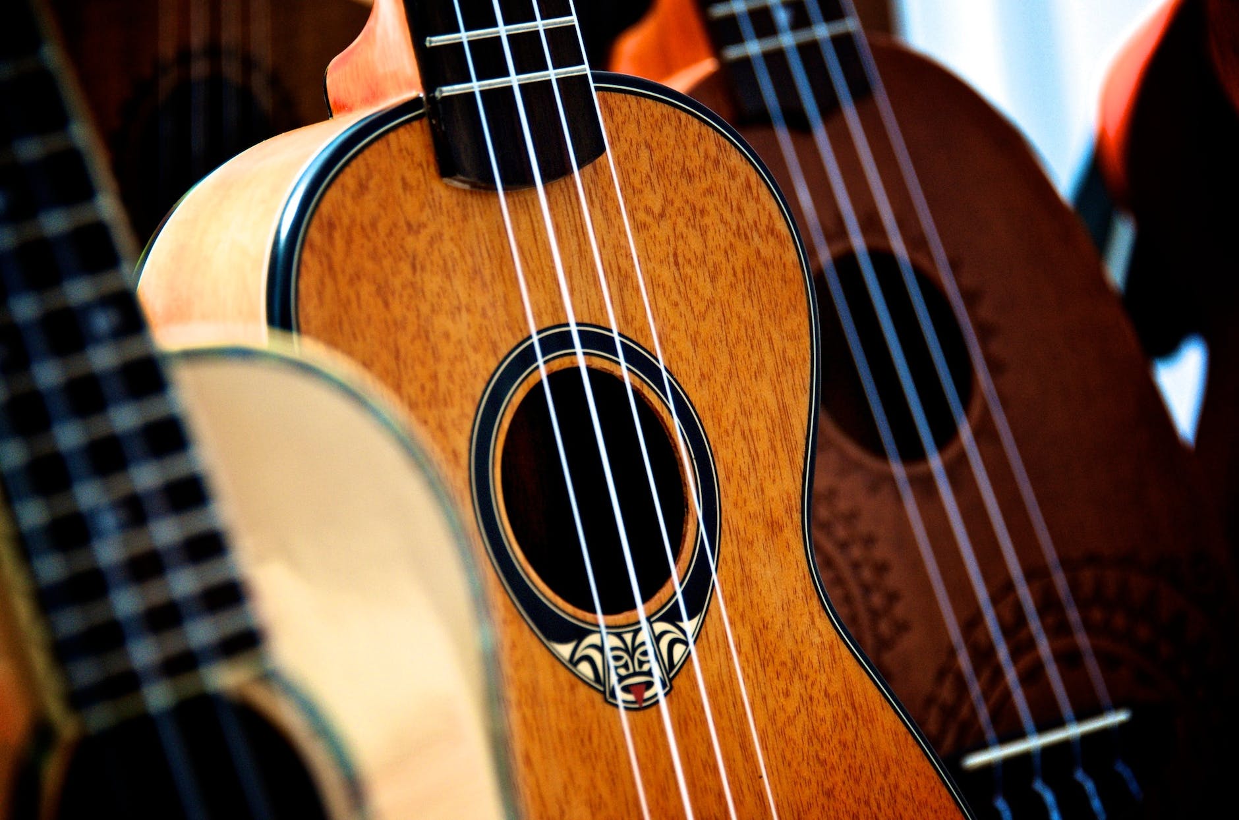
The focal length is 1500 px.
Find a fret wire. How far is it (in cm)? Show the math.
Location: (161, 649)
Opposite edges: (70, 679), (250, 620)
Apparent span = sqrt((250 - 70)^2 + (679 - 620)^2) = 189 px
Actual span: about 4.3 cm
Distance from the camera = focal length * actual span / apparent span = 1500 * 4.3 / 189 = 34.1 cm
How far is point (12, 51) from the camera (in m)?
0.348
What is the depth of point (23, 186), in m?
0.347
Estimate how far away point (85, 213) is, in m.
0.350
